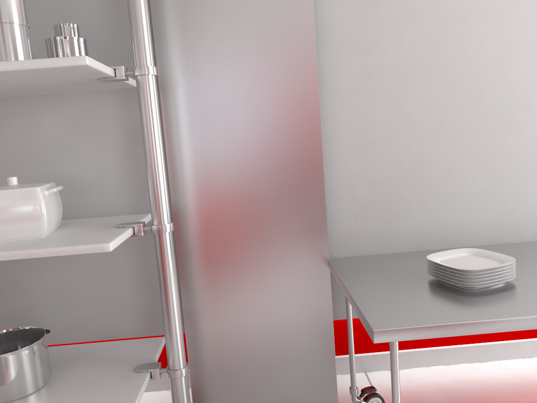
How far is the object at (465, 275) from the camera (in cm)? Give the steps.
Edges: (427, 273), (515, 275)
True size: about 28.0 cm
Apparent size = sqrt((515 - 427)^2 + (275 - 273)^2) = 88 px
Focal length: about 470 px
Depth = focal length * true size / apparent size = 470 * 28.0 / 88 = 149.5 cm
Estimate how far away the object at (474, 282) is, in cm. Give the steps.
Edges: (439, 280), (515, 277)
True size: about 24.4 cm
Apparent size = sqrt((515 - 439)^2 + (280 - 277)^2) = 76 px
Depth = focal length * true size / apparent size = 470 * 24.4 / 76 = 150.9 cm
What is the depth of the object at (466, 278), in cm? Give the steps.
Edges: (428, 273), (515, 271)
True size: about 27.7 cm
Apparent size = sqrt((515 - 428)^2 + (273 - 271)^2) = 87 px
Depth = focal length * true size / apparent size = 470 * 27.7 / 87 = 149.6 cm
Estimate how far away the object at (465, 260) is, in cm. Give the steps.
Edges: (427, 259), (515, 259)
True size: about 27.9 cm
Apparent size = 515 - 427 = 88 px
Depth = focal length * true size / apparent size = 470 * 27.9 / 88 = 149.0 cm
